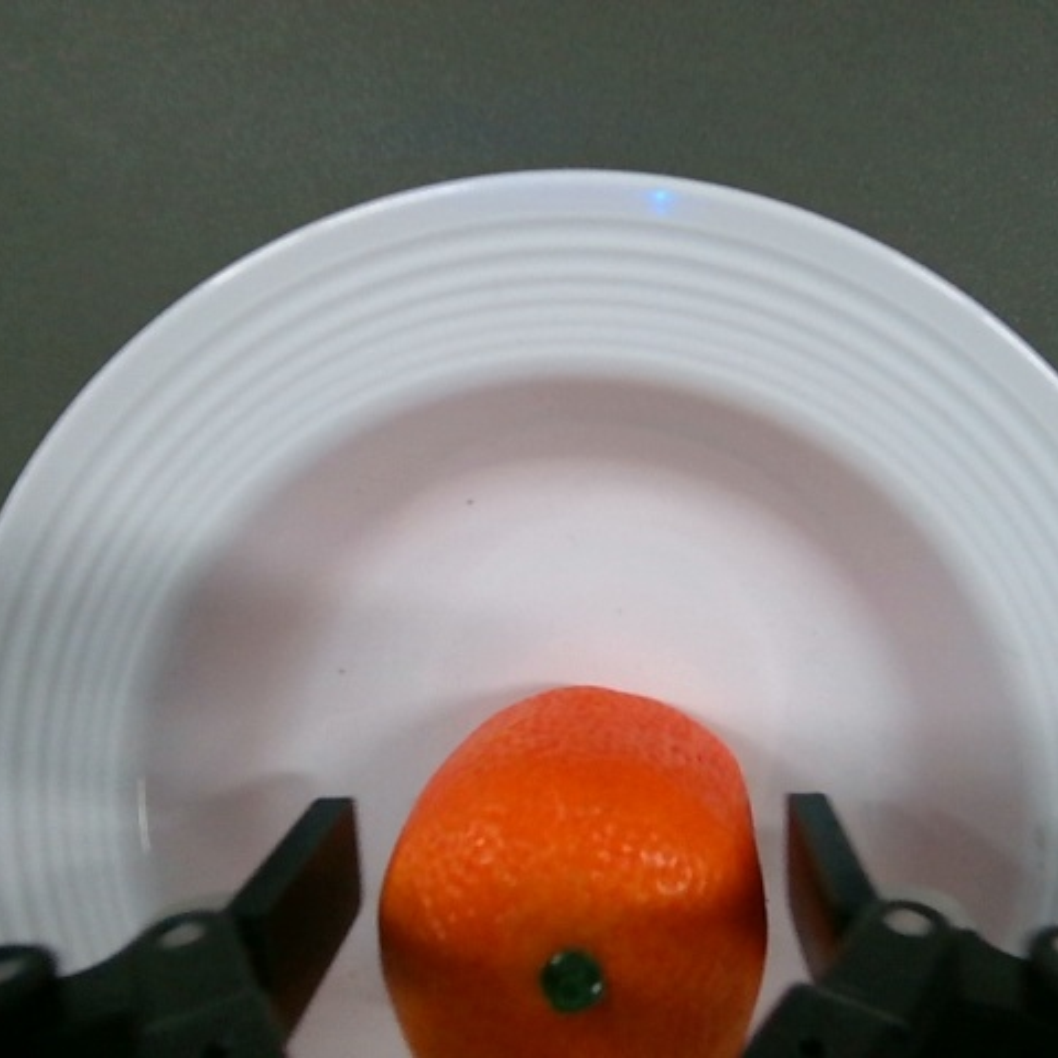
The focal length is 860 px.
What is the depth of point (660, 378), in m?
0.146
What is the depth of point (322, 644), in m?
0.163
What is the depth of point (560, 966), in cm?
12.0
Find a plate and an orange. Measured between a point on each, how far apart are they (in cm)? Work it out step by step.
Plate: pixel (497, 439), depth ≈ 15.4 cm
Orange: pixel (569, 913), depth ≈ 12.1 cm
Difference across the image ≈ 7.3 cm
Depth difference = 15.4 − 12.1 = 3.3 cm
Total distance = √(difference across the image² + depth difference²) = √(7.3² + 3.3²) = 8.0 cm
